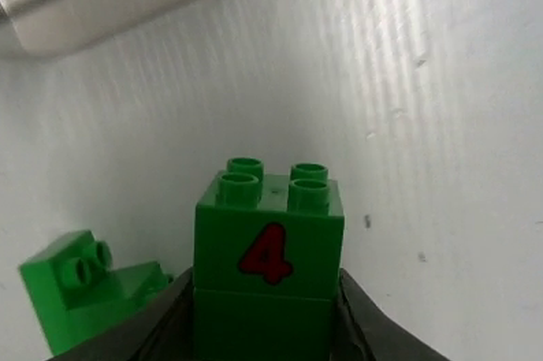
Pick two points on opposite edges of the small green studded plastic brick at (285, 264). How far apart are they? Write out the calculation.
Actual size ≈ 3.1 cm
Endpoints: (194, 256), (338, 269)
Apparent size = √((338 − 194)² + (269 − 256)²) = 145 px
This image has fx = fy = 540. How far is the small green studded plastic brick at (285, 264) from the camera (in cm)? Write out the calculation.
Distance from the camera = focal length × actual size / apparent size = 540 × 3.1 / 145 = 11.5 cm
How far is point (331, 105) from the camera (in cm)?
16.5
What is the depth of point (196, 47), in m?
0.162
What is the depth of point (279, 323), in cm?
11.9
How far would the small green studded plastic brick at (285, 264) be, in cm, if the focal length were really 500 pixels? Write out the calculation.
Distance from the camera = focal length × actual size / apparent size = 500 × 3.1 / 145 = 10.7 cm
